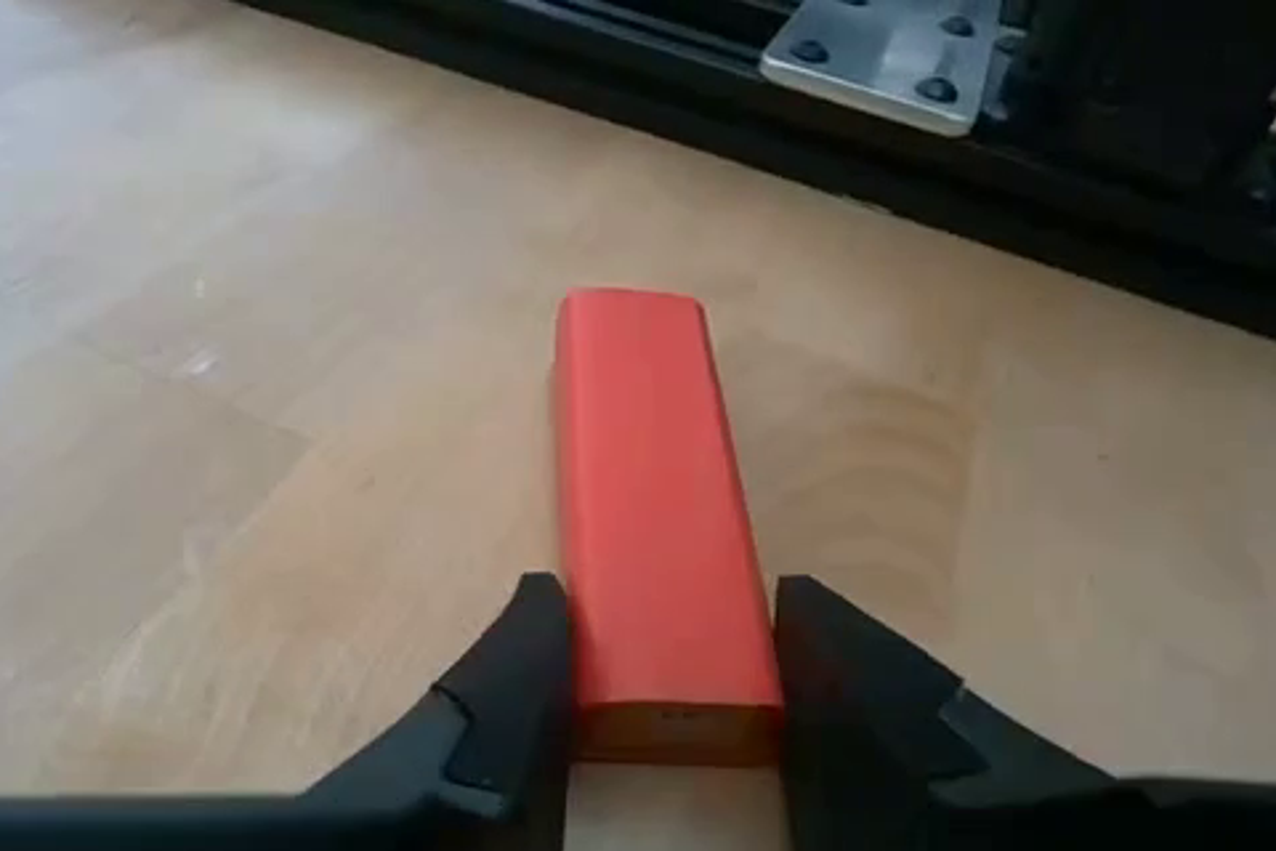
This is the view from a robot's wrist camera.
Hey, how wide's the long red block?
2.4 centimetres
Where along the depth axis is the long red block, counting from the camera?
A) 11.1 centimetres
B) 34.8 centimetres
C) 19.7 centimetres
A)
